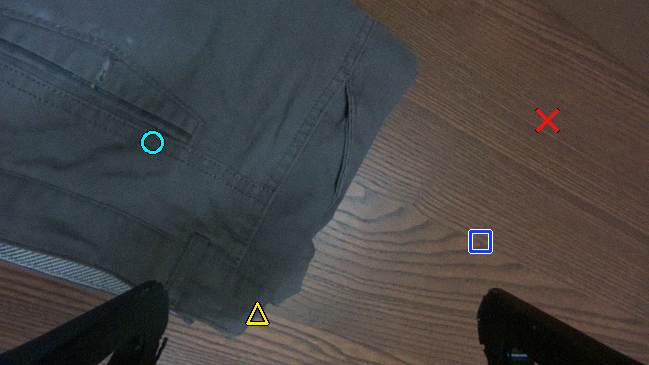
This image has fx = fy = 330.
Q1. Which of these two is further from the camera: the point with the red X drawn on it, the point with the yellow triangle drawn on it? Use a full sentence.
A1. Of the pair the point with the red X drawn on it and the point with the yellow triangle drawn on it, the one farther out is the point with the red X drawn on it.

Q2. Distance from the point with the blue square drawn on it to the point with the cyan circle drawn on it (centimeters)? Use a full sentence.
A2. Between the point with the cyan circle drawn on it and the point with the blue square drawn on it, the distance is 29 centimeters.

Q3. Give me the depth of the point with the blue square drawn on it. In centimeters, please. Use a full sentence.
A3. The camera is separated from the point with the blue square drawn on it by 31 centimeters.

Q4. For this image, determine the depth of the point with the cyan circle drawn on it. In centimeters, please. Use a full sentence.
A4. Relative to the camera, the point with the cyan circle drawn on it sits at a depth of 21 centimeters.

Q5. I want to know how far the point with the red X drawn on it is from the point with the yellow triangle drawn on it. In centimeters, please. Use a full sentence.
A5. Going straight from the point with the red X drawn on it to the point with the yellow triangle drawn on it covers 34 centimeters.

